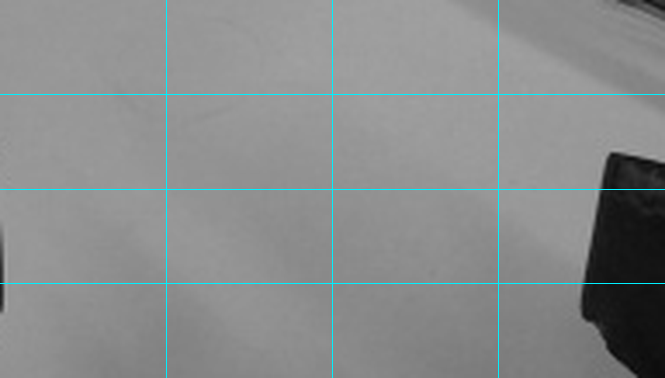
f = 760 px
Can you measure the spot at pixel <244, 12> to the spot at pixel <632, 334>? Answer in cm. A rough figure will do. 14cm or so.
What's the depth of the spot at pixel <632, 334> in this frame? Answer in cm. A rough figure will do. I'd estimate 9cm.
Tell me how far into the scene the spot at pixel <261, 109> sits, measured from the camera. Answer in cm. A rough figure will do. Approximately 18cm.
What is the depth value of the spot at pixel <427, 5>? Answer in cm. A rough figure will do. Maybe 21cm.
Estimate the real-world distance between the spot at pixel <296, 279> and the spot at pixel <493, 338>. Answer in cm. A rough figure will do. Around 4cm, point to point.
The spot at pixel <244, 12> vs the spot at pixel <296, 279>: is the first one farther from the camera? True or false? True
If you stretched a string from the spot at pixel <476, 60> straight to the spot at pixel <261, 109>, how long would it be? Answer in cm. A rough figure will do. About 5cm.
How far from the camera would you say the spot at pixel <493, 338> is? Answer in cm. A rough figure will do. Approximately 15cm.
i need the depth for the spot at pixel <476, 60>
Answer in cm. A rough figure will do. Close to 19cm.
